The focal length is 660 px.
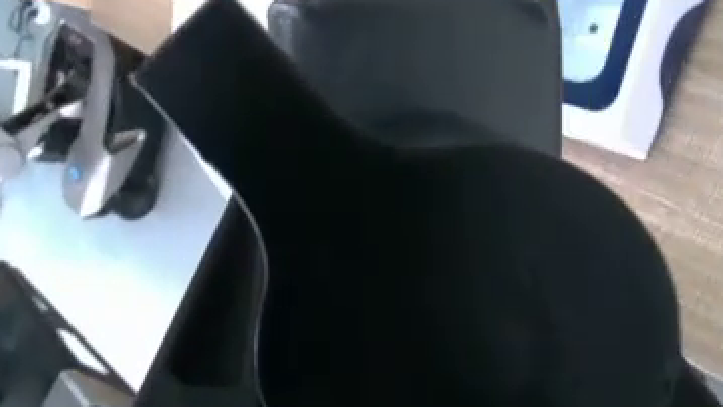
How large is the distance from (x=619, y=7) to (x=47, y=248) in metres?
2.370

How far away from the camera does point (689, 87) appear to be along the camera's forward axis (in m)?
0.333

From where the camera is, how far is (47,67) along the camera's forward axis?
1.866m

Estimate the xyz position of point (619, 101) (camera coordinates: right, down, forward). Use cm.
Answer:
(11.5, -4.6, 30.3)

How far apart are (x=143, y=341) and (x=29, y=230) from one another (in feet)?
2.876

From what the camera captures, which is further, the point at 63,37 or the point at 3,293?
the point at 63,37

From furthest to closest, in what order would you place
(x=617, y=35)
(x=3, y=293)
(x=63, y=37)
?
1. (x=63, y=37)
2. (x=3, y=293)
3. (x=617, y=35)

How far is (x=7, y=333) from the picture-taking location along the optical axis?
54.6 centimetres

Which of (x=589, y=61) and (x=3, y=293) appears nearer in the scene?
(x=589, y=61)

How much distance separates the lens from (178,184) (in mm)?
1814

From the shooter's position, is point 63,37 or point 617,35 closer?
point 617,35

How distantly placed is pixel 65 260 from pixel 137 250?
464 mm

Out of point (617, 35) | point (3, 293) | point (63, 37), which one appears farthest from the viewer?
point (63, 37)

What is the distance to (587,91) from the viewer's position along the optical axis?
308 millimetres

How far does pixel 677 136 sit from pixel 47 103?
71.42 inches

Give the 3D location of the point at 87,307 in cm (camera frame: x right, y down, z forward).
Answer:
(-88.5, 33.5, 207.7)

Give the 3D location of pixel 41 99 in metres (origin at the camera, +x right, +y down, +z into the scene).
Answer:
(-0.913, -0.296, 1.835)

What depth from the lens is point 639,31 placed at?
29.4cm

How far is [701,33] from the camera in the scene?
0.332 m

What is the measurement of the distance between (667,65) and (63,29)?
185.4 cm

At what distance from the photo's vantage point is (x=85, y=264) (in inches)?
82.86

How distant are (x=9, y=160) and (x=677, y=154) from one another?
1.753 m

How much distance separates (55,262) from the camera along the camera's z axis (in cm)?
224.6
